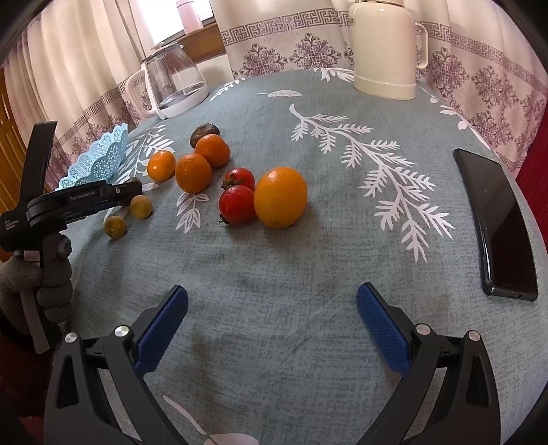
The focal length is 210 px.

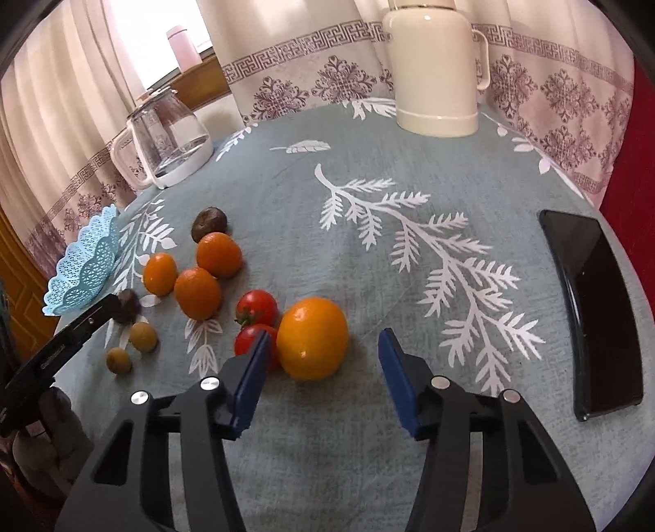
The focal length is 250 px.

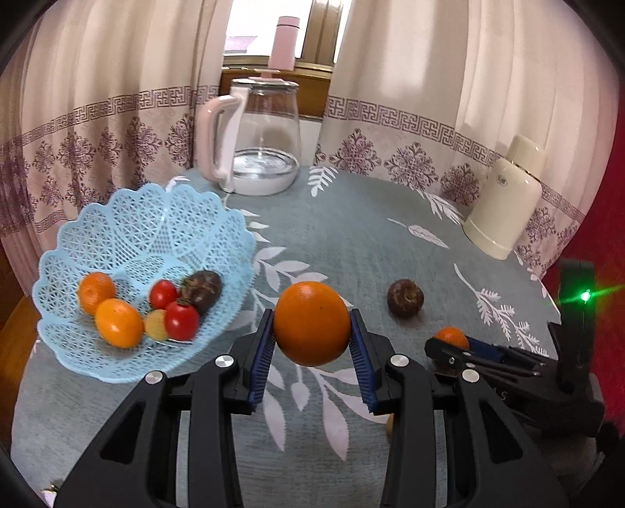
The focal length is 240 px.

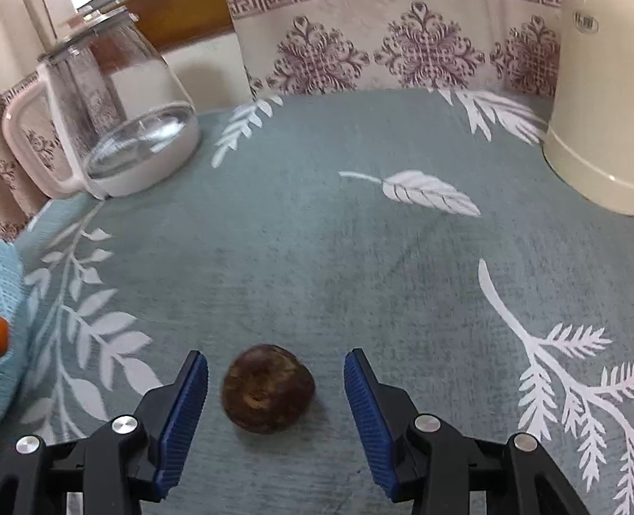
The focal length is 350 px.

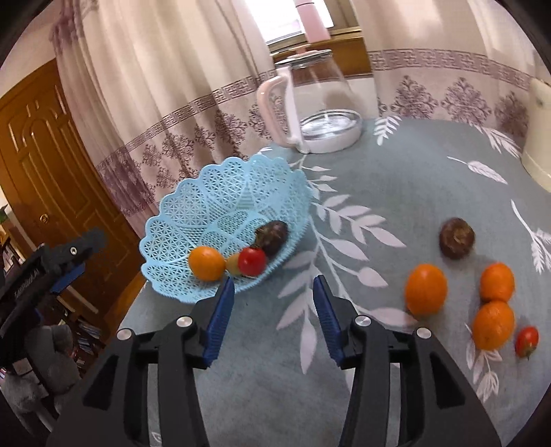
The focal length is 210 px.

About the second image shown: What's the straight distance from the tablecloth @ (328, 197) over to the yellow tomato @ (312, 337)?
15.1 cm.
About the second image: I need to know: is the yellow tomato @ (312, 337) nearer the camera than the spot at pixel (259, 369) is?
No.
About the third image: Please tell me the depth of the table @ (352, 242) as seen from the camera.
31.4 cm.
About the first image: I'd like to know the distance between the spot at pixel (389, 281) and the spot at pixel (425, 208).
7.3 cm.
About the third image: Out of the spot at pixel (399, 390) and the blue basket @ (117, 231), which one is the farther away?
The blue basket @ (117, 231).
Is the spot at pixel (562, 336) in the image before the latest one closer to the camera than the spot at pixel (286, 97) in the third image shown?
Yes.
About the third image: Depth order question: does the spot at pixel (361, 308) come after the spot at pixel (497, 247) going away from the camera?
No.
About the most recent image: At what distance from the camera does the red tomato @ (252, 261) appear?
19.8 cm.
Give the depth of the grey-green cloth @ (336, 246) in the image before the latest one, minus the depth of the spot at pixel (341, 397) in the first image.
14.2 cm.
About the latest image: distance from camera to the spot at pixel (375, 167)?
28.6 cm.
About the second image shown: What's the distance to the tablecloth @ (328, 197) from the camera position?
22.9 cm.
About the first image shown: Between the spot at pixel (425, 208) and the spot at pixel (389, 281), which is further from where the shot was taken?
The spot at pixel (425, 208).
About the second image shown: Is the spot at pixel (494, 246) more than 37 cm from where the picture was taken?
No.
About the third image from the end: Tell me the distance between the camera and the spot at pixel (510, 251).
37.8 cm.
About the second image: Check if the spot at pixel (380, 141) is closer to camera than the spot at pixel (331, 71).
Yes.
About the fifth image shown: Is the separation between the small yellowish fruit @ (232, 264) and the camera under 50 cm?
Yes.
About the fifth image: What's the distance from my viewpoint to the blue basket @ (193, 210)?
30.4 cm.
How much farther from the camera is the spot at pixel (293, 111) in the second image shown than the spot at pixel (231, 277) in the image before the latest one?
29.6 cm.
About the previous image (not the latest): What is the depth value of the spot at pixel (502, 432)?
12.5 cm.
